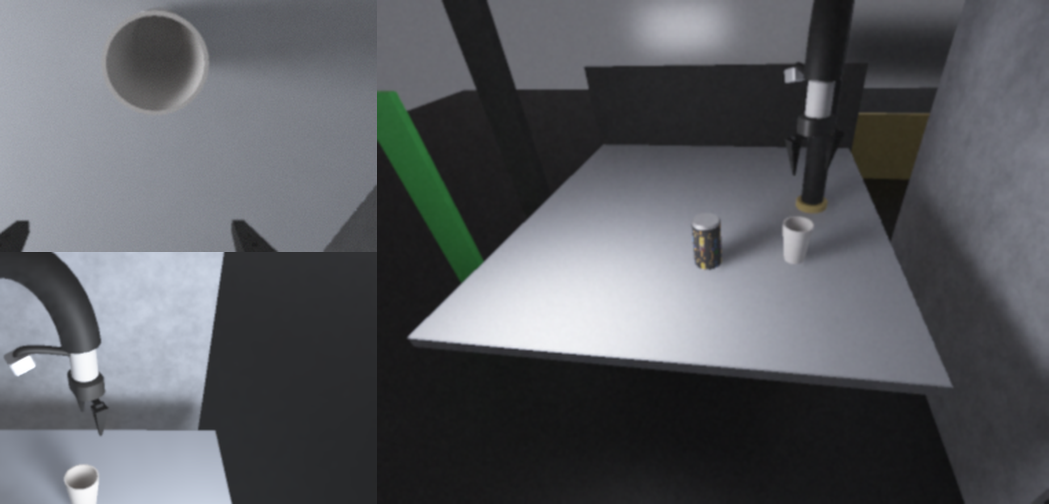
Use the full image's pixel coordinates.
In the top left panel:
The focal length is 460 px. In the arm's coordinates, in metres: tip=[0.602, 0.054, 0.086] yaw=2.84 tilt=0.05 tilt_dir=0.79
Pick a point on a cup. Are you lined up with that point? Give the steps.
Cup: pixel (154, 62)
Where the gripper would land: (149, 83)
Error right in the picture ≈ 0.003 m
Error up in the picture ≈ 0.005 m
Picture right, in the arm's axes = (cos(yaw), sin(yaw)) = (cos(2.84), sin(2.84)) = (-0.955, 0.297)
Picture up, in the arm's axes = (-sin(yaw), cos(yaw)) = (-0.297, -0.955)
Move = error right * picture right + error up * picture up = 0.003 * (-0.955, 0.297) + 0.005 * (-0.297, -0.955) = (-0.004, -0.004) m
Goal = tip + move = (0.602, 0.054) + (-0.004, -0.004) = (0.598, 0.050) m
Distance to move = sqrt((-0.004)^2 + (-0.004)^2) = 0.006 m
Lined up (within 0.02 m)? 0.006 < 0.02, so yes
